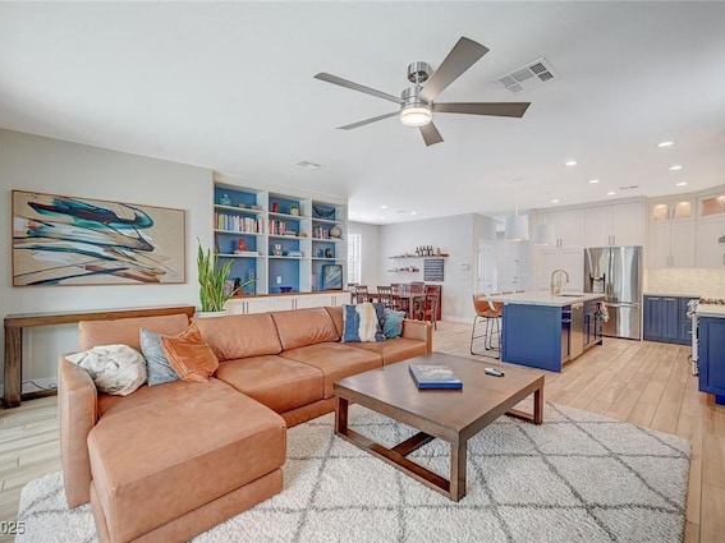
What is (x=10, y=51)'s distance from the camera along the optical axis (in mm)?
2135

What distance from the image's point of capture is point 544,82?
7.98ft

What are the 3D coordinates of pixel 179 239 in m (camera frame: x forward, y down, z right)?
(4.37, -0.40, -2.30)

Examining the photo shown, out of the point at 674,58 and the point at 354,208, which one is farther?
the point at 354,208

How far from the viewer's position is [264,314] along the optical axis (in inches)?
131

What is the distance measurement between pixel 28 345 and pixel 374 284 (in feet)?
24.9

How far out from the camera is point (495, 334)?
6.68 metres

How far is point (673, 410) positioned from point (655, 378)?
1.09 meters

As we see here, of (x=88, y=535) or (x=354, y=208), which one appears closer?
(x=88, y=535)

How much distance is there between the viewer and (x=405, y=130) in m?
3.37

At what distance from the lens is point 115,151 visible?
12.8 feet

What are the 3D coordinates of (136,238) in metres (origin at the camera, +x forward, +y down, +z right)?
(4.05, -0.39, -2.64)

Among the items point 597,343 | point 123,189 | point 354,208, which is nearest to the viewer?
point 123,189

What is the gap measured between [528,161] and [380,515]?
13.4 feet

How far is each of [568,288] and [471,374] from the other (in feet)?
17.9

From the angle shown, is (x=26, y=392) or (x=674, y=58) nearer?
(x=674, y=58)

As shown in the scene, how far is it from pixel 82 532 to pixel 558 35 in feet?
11.5

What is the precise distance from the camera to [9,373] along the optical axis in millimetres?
3055

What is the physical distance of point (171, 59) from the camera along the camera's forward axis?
2.23 m

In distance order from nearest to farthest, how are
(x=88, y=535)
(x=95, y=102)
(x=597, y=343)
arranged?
(x=88, y=535), (x=95, y=102), (x=597, y=343)

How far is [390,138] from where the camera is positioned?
3555mm

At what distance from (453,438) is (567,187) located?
512 cm

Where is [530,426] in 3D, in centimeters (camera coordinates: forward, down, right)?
(263, 117, 127)
